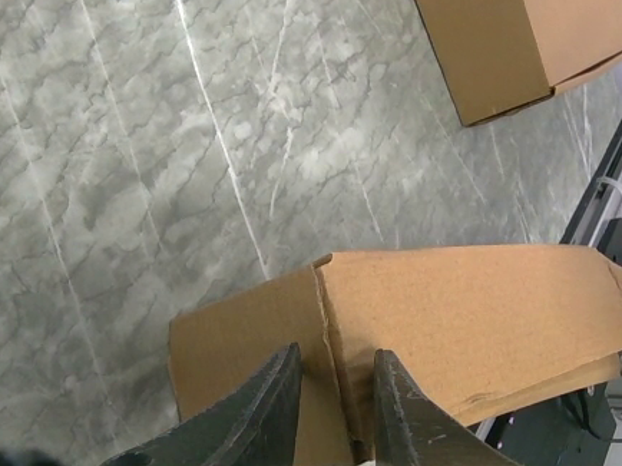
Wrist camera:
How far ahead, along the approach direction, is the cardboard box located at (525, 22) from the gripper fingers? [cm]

23.2 cm or so.

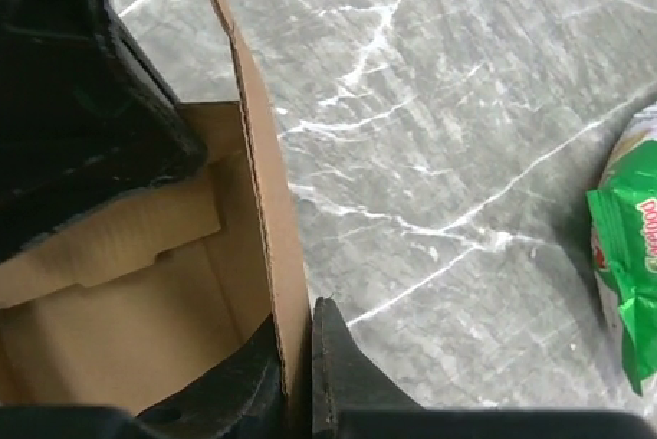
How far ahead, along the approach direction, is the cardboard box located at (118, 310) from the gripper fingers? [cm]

5.6 cm or so.

